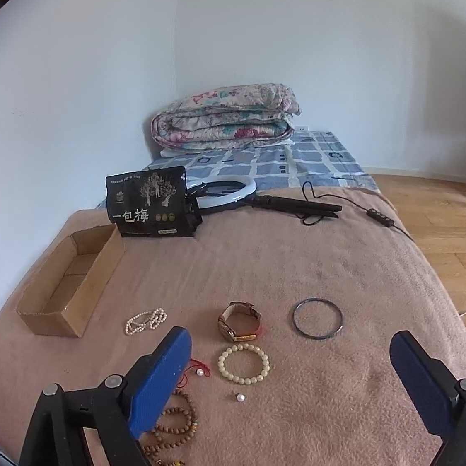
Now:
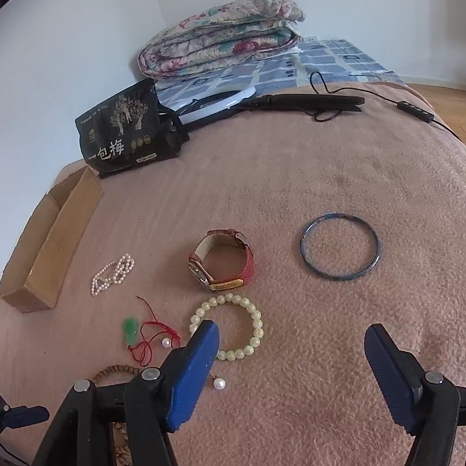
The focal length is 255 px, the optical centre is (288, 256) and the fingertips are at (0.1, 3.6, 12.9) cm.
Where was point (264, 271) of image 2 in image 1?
[268, 331]
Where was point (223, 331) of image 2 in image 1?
[242, 366]
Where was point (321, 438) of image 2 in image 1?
[307, 430]
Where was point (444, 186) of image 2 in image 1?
[391, 279]
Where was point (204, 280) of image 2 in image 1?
[230, 333]
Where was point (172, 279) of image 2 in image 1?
[201, 331]
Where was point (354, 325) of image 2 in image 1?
[326, 364]
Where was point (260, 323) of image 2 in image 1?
[268, 362]
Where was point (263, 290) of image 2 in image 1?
[268, 342]
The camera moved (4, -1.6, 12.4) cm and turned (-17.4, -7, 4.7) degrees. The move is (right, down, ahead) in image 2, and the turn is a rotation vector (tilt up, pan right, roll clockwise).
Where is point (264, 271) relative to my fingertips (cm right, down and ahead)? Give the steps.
In image 1: (268, 331)
Lens distortion: small
Corrected for the turn = (268, 331) rotated by (17.4, 7, -4.7) degrees = (302, 252)
Disparity in x = 302 - 264 = 38 px
Pixels from centre = 302 - 288 = 14 px
Depth = (focal length · move right - pixels from centre · move ahead) / disparity = (255 · 4 - 14 · 12.4) / 38 = (1020 - 173.6) / 38 = 846.4 / 38 = 22.3 cm
Right of the camera = (x - centre x) · depth / focal length = (264 - 288) · 22.3 / 255 = -2.1 cm
Down from the camera = (y - centre y) · depth / focal length = (271 - 256) · 22.3 / 255 = 1.3 cm
From the fingertips = (right, down, depth) - fingertips = (-2.1, 1.3, 22.3) - (0.1, 3.6, 12.9) = (-2.2, -2.3, 9.4) cm
Would closing now pinch that exact spot? no
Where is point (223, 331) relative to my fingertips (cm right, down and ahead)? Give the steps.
In image 1: (242, 366)
Lens distortion: large, but it has little effect on this depth
Corrected for the turn = (242, 366) rotated by (17.4, 7, -4.7) degrees = (281, 284)
Disparity in x = 281 - 223 = 58 px
Pixels from centre = 281 - 288 = -7 px
Depth = (focal length · move right - pixels from centre · move ahead) / disparity = (255 · 4 - (-7) · 12.4) / 58 = (1020 - (-86.8)) / 58 = 1106.8 / 58 = 19.1 cm
Right of the camera ≈ -5.1 cm
Down from the camera ≈ 5.9 cm
From the fingertips = (right, down, depth) - fingertips = (-5.1, 5.9, 19.1) - (0.1, 3.6, 12.9) = (-5.2, 2.3, 6.2) cm
Would closing now pinch that exact spot? no
